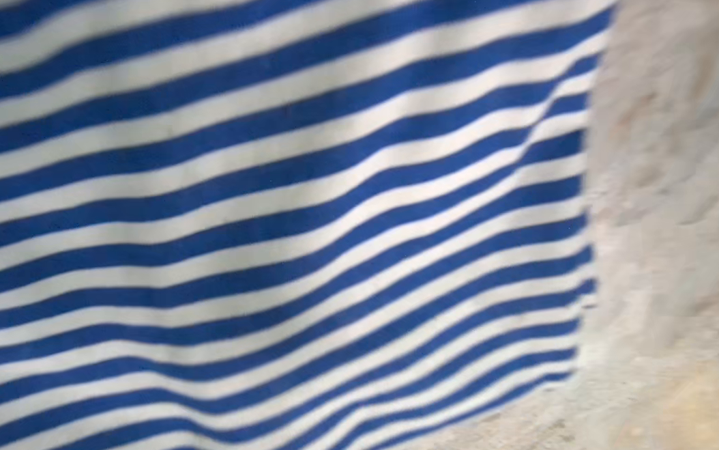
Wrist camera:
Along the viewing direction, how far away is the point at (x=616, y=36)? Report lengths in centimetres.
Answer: 14.0 centimetres
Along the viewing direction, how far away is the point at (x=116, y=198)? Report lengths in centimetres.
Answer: 11.6 centimetres
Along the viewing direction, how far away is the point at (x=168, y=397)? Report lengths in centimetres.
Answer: 16.3 centimetres
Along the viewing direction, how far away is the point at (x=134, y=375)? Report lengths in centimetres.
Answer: 15.3 centimetres
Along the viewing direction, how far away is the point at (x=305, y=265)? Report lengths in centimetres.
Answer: 14.4 centimetres
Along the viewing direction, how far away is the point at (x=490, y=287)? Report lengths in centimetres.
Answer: 17.4 centimetres
